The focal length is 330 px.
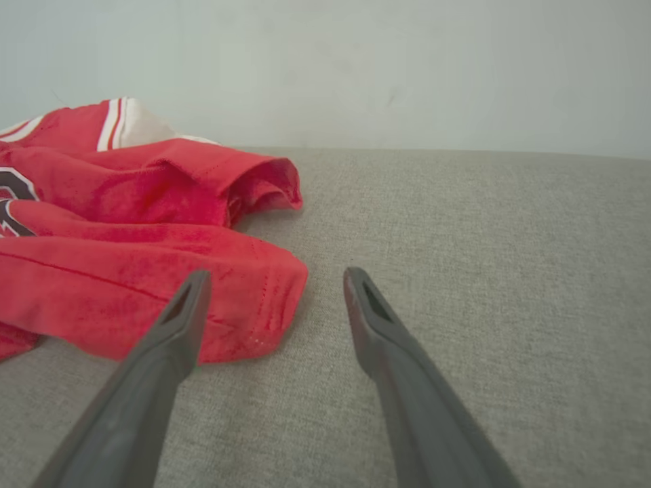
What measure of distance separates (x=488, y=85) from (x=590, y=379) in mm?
367

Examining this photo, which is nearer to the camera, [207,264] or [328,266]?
[207,264]

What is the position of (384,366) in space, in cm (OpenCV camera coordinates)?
(1.4, 2.9, 8.0)

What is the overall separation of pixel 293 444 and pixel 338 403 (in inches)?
0.89

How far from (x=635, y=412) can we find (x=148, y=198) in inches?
9.18

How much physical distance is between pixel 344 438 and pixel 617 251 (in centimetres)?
16.9

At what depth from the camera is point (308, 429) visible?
120 millimetres

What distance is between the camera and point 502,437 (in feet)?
0.376

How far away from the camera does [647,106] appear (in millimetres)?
375

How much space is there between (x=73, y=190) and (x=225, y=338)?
13.5cm

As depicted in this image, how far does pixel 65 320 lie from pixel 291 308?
0.097 metres

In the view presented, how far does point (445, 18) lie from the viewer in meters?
0.378

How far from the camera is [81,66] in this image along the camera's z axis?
0.509 m

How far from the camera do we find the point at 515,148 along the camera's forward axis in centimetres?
43.2

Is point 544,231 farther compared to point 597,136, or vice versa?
point 597,136

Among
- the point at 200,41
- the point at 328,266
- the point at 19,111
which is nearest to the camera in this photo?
the point at 328,266

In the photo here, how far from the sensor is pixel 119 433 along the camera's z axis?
53 mm

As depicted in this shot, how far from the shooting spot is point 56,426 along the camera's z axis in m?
0.124

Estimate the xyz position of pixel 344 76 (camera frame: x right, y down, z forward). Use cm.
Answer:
(2.3, -20.8, 43.4)

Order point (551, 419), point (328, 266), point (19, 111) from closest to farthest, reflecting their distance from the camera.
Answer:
point (551, 419), point (328, 266), point (19, 111)

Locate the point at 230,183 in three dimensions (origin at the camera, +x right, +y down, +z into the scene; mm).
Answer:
(-53, -34, 183)

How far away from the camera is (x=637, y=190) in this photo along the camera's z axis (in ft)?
0.744

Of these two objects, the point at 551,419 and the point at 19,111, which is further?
the point at 19,111
